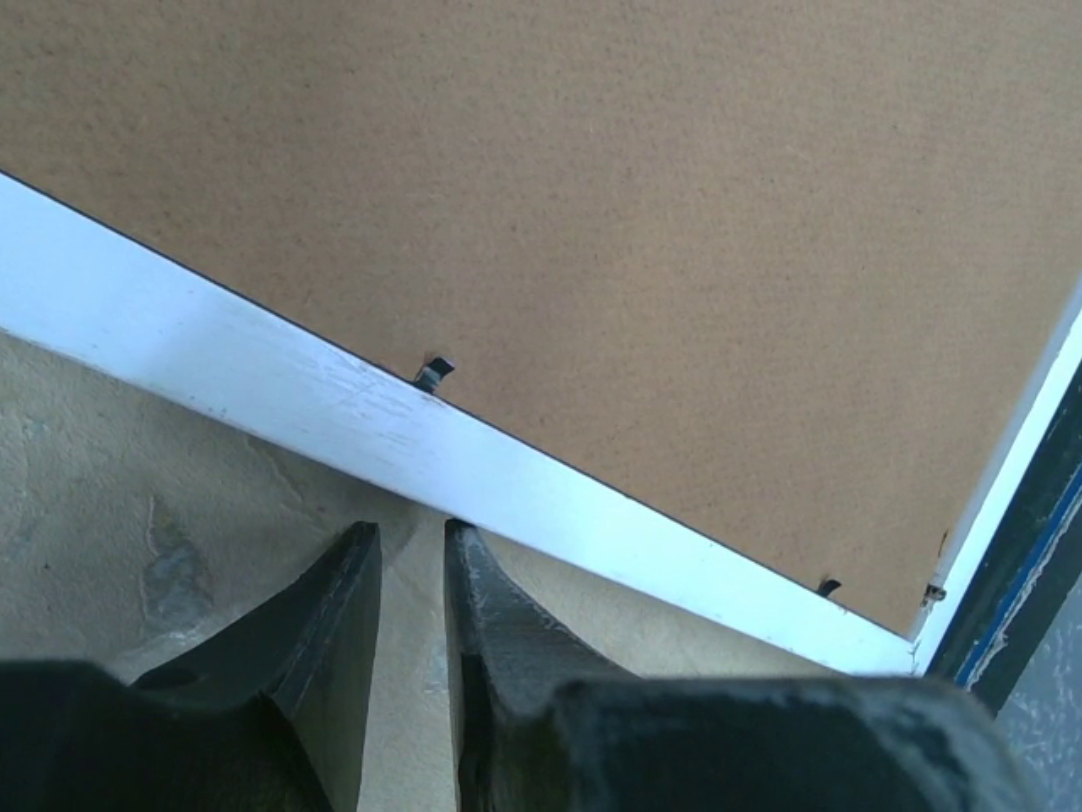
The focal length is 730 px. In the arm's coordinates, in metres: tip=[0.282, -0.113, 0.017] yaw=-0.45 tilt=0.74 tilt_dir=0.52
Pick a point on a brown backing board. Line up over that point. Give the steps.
Brown backing board: pixel (727, 220)
Going straight down, the gripper lands at: (397, 521)
Gap right in the image ≈ 0.076 m
Gap up in the image ≈ 0.063 m
Image right, in the arm's axes = (cos(yaw), sin(yaw)) = (cos(-0.45), sin(-0.45)) = (0.900, -0.435)
Image up, in the arm's axes = (-sin(yaw), cos(yaw)) = (0.435, 0.900)
Move = gap right × image right + gap up × image up = 0.076 × (0.900, -0.435) + 0.063 × (0.435, 0.900) = (0.096, 0.024) m
New position = tip + move = (0.282, -0.113) + (0.096, 0.024) = (0.378, -0.089) m
Length of the move = √(0.096² + 0.024²) = 0.099 m
Lined up already (within 0.02 m)? 0.099 ≥ 0.02, so no
